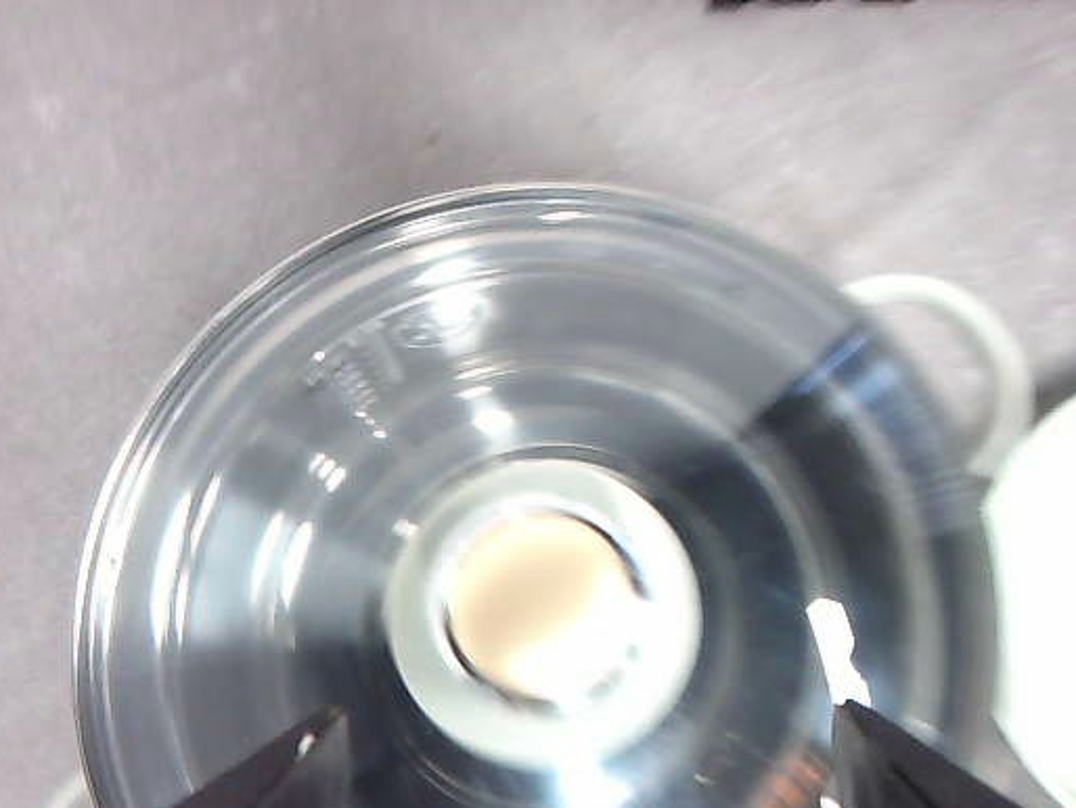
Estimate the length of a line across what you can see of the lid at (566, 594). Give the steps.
True size ≈ 24.0 cm
Endpoints: (80, 594), (987, 594)
Size in pixels = 987 − 80 = 907 px
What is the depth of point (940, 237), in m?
0.425
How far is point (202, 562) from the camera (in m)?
0.272
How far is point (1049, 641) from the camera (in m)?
0.393
